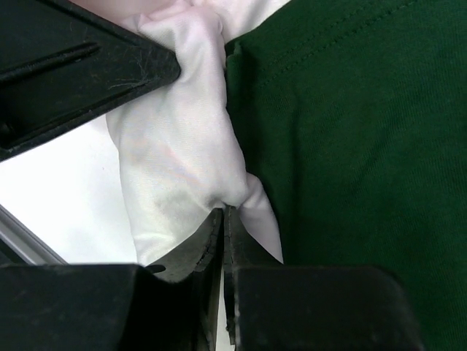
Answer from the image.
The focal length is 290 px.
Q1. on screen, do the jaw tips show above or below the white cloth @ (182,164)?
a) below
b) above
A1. a) below

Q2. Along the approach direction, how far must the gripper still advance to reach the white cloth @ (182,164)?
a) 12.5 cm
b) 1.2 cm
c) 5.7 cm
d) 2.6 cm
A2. b) 1.2 cm

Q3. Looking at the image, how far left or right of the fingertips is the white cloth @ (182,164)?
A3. Left by 1.9 cm.

